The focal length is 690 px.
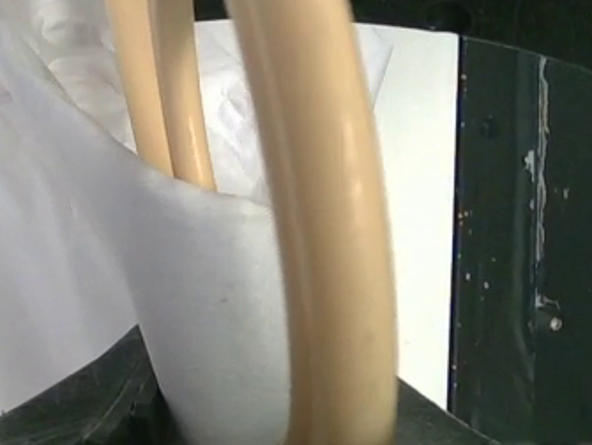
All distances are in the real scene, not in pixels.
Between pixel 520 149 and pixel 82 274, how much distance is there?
285mm

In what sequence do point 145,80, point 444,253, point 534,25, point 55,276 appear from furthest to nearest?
point 444,253, point 55,276, point 145,80, point 534,25

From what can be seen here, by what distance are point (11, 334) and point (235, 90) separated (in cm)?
15.7

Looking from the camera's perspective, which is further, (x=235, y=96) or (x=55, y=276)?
(x=235, y=96)

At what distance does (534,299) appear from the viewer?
1.444ft

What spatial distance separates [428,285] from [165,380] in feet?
1.061

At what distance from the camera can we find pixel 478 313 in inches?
16.58

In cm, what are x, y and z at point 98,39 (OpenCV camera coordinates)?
(-8.4, -7.8, 29.3)

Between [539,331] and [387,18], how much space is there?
350 mm

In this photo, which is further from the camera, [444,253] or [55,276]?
[444,253]

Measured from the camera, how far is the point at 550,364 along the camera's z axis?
441 mm

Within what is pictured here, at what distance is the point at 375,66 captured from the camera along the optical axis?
1.311ft

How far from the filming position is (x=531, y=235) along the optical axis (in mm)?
444

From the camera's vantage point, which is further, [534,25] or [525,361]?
[525,361]

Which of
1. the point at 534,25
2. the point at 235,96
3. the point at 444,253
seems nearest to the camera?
the point at 534,25

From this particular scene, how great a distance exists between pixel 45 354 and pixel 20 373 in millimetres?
13

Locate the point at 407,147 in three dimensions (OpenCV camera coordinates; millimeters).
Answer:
(65, -44, 409)

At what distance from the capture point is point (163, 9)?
0.134 m

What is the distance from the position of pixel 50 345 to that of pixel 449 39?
11.51 inches

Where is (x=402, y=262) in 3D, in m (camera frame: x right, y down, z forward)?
(0.061, 0.023, 0.401)

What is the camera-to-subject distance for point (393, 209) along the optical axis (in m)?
0.401

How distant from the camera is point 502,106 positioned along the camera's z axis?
0.444 metres

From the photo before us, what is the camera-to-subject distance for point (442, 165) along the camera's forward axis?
420 mm
